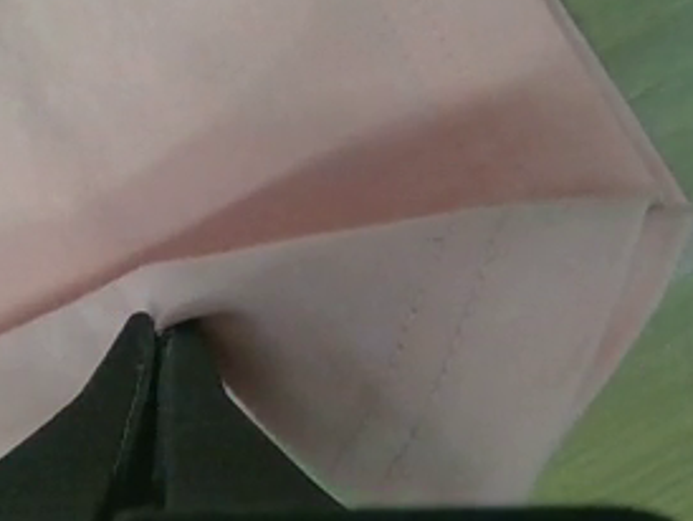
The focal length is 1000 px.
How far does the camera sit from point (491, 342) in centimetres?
18.9

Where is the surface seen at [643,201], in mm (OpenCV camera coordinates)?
(52, -11, 184)

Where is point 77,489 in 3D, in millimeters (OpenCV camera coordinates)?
(-23, 19, 83)

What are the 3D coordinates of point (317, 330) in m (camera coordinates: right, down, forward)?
(-0.006, 0.013, 0.187)

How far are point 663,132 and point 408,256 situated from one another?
49 mm

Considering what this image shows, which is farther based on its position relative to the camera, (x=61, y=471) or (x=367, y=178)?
(x=367, y=178)

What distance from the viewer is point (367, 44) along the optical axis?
182 mm

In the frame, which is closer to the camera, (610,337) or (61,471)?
(61,471)

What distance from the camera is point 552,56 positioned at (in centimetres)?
17.9

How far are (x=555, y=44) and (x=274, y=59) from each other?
5.0 centimetres

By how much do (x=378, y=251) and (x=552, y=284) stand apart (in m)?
0.03

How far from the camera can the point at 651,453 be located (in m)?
0.20

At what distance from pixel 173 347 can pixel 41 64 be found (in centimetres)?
8.8

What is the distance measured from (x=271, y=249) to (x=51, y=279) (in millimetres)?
49

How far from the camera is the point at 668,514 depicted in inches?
8.02

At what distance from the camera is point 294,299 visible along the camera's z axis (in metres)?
0.19

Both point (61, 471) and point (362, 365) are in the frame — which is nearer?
point (61, 471)

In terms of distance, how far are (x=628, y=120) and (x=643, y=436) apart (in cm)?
6.1

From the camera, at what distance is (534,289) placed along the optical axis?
0.19m

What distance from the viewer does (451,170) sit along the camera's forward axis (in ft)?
0.61

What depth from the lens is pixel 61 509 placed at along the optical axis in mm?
78
